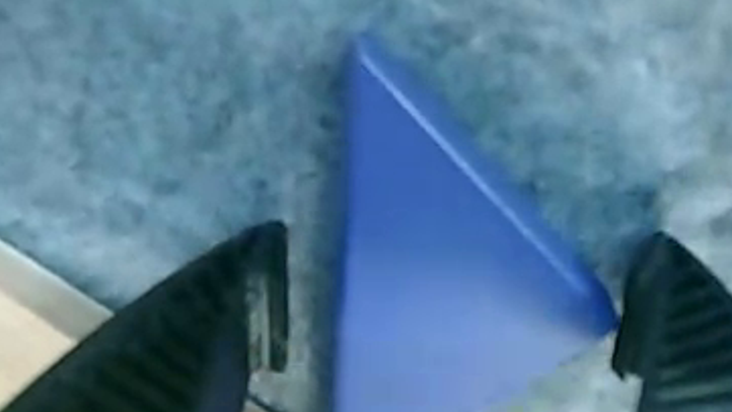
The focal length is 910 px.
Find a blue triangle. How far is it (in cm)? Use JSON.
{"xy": [465, 299], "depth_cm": 11.1}
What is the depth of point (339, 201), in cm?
11.7
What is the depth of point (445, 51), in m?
0.110
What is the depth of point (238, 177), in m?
0.116
